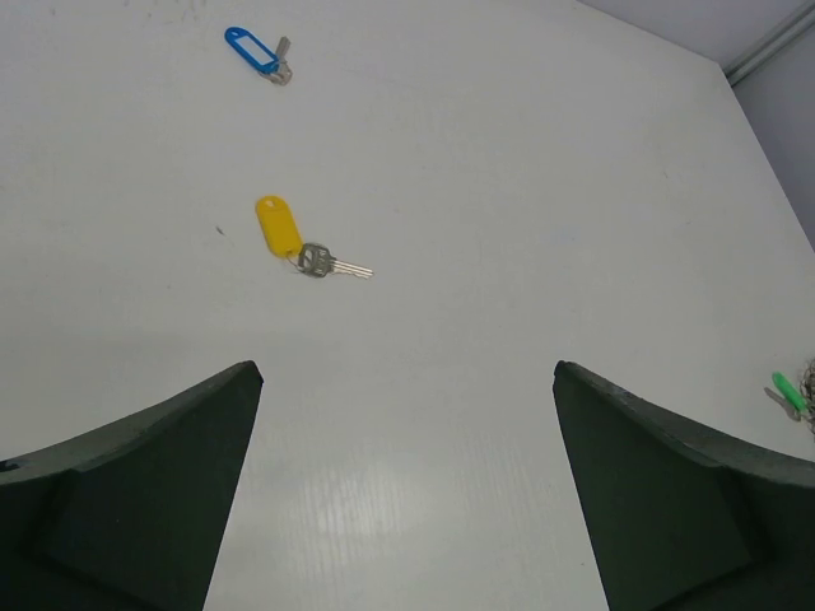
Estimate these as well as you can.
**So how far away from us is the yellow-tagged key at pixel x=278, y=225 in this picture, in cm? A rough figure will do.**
33

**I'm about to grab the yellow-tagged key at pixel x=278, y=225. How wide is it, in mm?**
22

